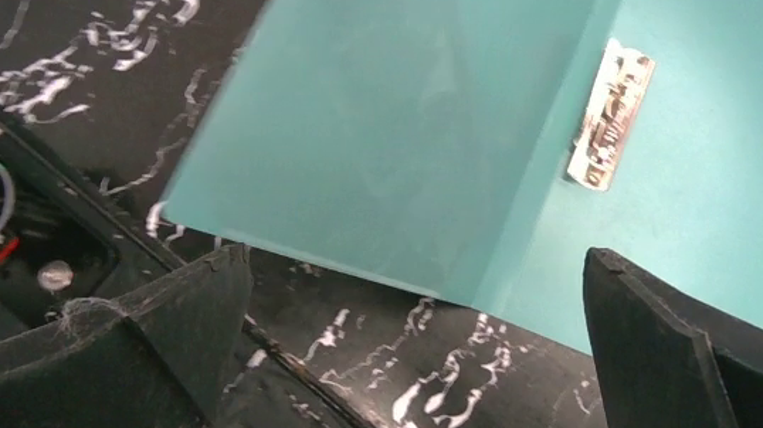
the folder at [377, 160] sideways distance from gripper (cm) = 2 to the left
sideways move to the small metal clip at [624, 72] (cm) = 14 to the right
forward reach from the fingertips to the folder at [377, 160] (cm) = 10
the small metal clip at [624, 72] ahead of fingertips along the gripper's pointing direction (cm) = 25
